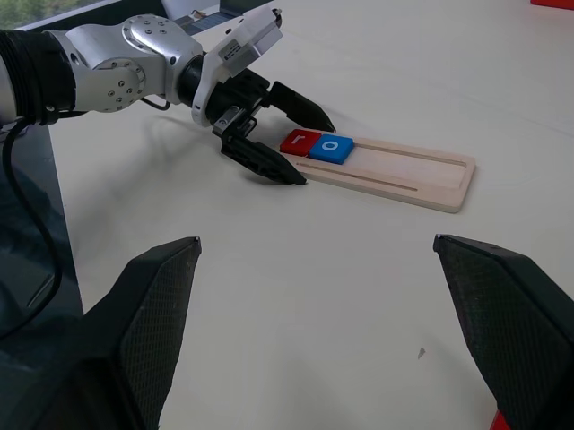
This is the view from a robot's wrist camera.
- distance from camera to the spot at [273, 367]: 20.3cm
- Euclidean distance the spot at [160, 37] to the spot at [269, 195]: 17.5cm
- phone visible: no
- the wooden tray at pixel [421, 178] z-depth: 28.8cm
